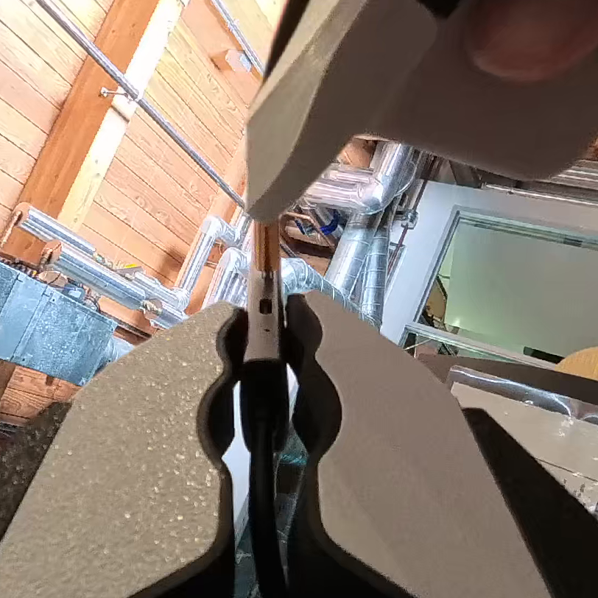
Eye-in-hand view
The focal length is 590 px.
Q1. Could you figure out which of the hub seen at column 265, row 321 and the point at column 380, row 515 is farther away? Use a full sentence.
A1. Of the hub seen at column 265, row 321 and the point at column 380, row 515, the one sitting further away is the hub seen at column 265, row 321.

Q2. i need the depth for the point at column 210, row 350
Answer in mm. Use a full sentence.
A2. The distance between the lens and the point at column 210, row 350 is 106 millimetres.

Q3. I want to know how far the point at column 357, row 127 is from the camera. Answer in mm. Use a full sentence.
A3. The distance between the camera and the point at column 357, row 127 comes out to 110 millimetres.

